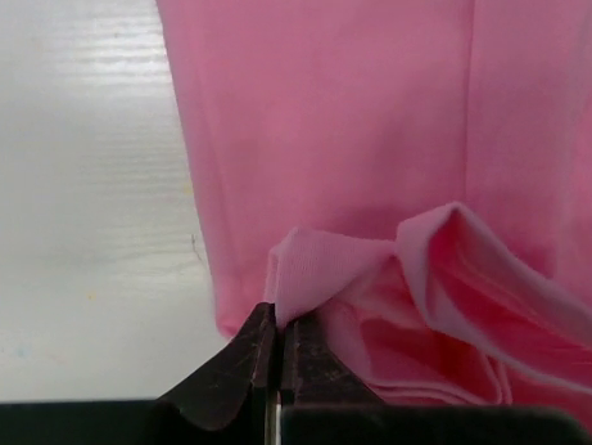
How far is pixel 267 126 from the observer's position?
20.3 centimetres

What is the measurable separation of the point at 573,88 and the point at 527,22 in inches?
1.26

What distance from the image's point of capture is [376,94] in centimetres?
19.9

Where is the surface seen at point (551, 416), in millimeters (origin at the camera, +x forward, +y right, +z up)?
(33, 18, -13)

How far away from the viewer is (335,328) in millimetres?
138

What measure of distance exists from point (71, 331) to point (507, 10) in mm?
227

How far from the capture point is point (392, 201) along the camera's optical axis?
0.684ft

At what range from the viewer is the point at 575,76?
19.0cm

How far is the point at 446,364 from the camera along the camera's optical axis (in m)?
0.16

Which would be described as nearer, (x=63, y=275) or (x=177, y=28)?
(x=177, y=28)

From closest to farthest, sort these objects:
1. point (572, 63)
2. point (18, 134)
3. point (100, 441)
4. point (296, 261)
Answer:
point (100, 441), point (296, 261), point (572, 63), point (18, 134)

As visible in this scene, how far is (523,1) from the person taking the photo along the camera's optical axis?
18.0cm

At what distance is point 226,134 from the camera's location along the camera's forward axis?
204 millimetres

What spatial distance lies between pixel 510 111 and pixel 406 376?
113 millimetres

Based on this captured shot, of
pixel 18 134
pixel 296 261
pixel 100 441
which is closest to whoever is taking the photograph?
pixel 100 441

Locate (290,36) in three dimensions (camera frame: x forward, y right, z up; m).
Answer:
(0.195, -0.002, 0.070)

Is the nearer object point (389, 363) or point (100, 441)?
point (100, 441)

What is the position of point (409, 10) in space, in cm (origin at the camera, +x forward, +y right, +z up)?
(19.0, 4.2, 7.7)

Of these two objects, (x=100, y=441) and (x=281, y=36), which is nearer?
(x=100, y=441)

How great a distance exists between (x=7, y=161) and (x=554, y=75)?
0.22 meters

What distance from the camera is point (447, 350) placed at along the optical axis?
15.9cm

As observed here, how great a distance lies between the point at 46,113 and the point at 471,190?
0.580ft

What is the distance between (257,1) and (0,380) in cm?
21.2
